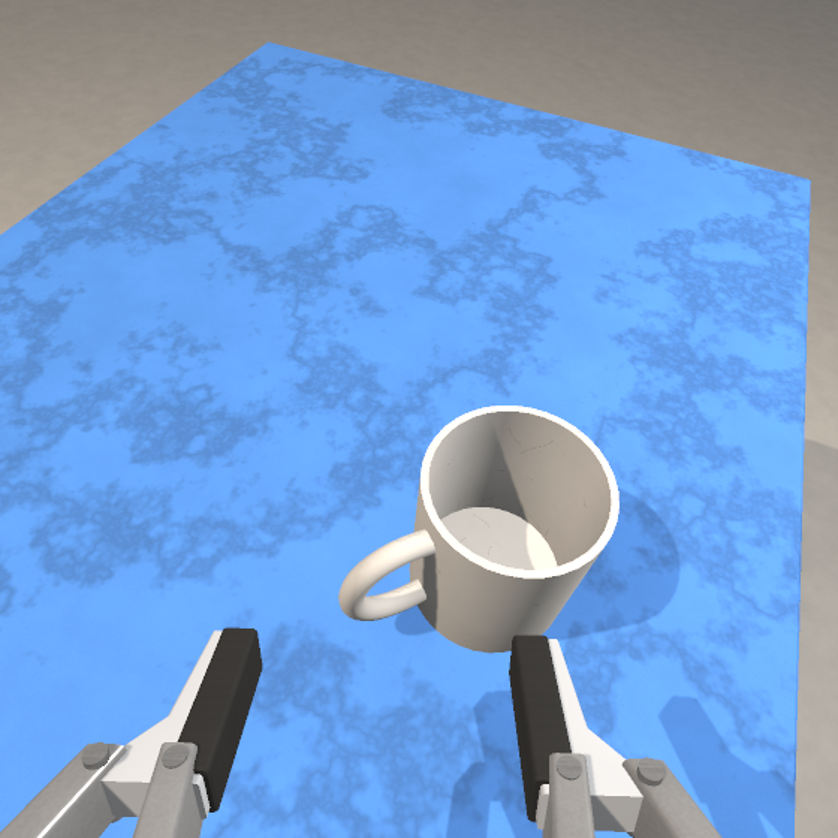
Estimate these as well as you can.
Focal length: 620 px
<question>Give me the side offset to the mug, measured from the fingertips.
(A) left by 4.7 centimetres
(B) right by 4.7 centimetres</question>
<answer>B</answer>
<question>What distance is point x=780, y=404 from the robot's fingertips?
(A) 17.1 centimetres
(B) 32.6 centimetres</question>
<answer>B</answer>
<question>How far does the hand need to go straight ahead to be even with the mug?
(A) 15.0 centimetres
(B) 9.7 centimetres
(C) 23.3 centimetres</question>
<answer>A</answer>
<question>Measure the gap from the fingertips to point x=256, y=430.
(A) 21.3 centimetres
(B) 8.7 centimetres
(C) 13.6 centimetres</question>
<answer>A</answer>
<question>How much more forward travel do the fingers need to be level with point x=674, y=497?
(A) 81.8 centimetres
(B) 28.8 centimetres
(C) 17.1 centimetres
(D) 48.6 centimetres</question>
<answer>C</answer>
